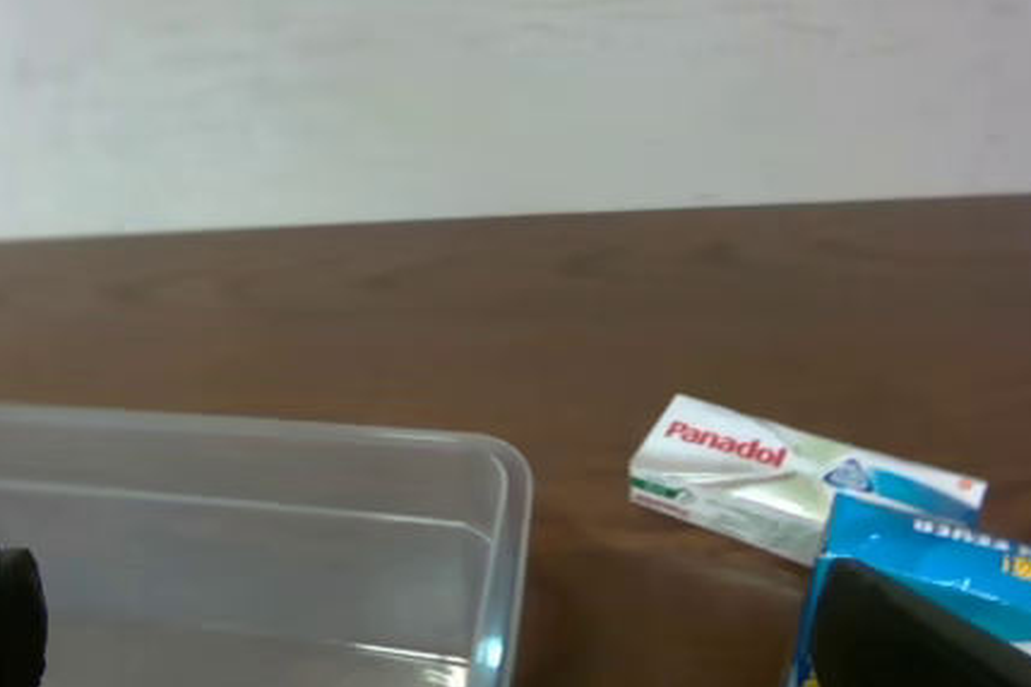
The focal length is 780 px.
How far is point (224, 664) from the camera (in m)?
0.292
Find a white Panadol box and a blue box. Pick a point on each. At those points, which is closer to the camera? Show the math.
White Panadol box: pixel (794, 476), depth: about 30.2 cm
Blue box: pixel (1010, 604), depth: about 16.1 cm
Depths: 16.1 < 30.2
Closer: blue box
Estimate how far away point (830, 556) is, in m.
0.178
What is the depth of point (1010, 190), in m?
0.560
